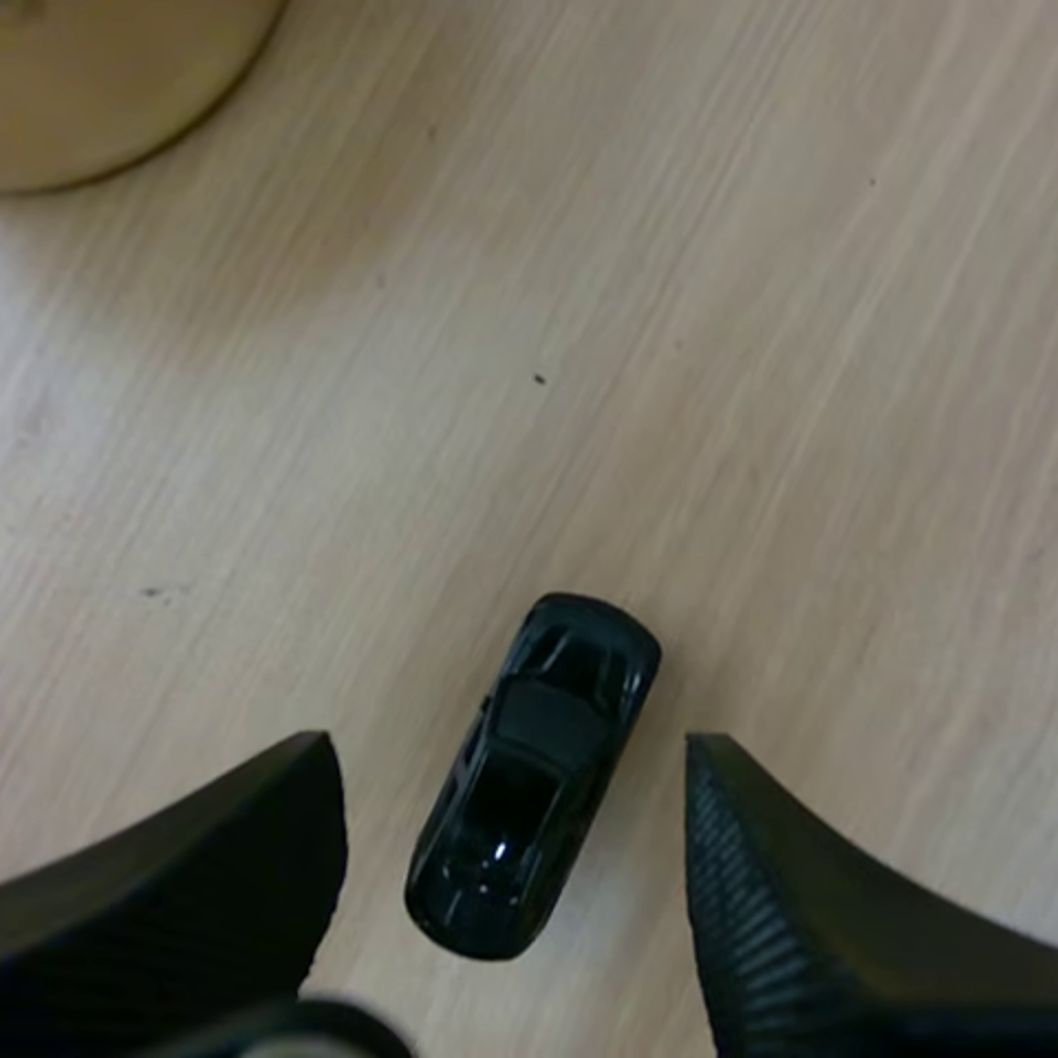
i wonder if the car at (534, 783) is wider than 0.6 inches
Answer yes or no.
yes
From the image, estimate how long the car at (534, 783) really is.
about 2.6 inches
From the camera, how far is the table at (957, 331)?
about 6.7 inches
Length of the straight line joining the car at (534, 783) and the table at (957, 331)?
about 4.7 inches
